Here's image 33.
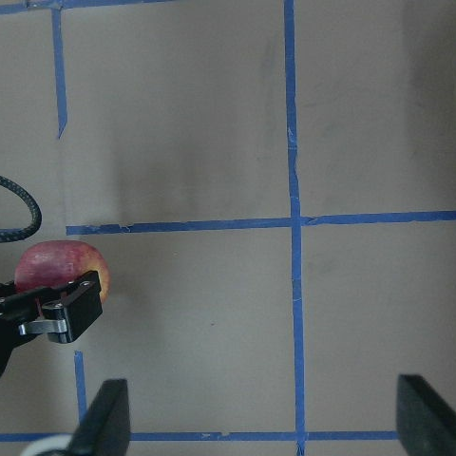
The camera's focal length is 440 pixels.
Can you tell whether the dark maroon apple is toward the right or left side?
left
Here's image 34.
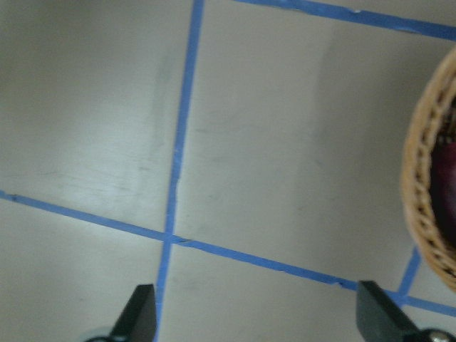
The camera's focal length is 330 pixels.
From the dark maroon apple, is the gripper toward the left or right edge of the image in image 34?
left
